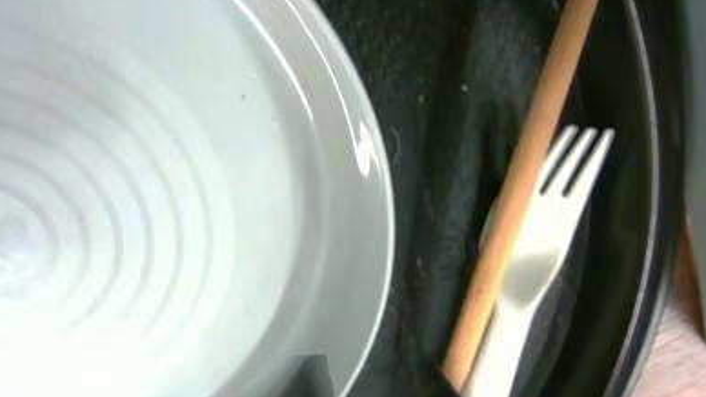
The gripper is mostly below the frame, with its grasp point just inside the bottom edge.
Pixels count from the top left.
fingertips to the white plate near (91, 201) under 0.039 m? Nope.
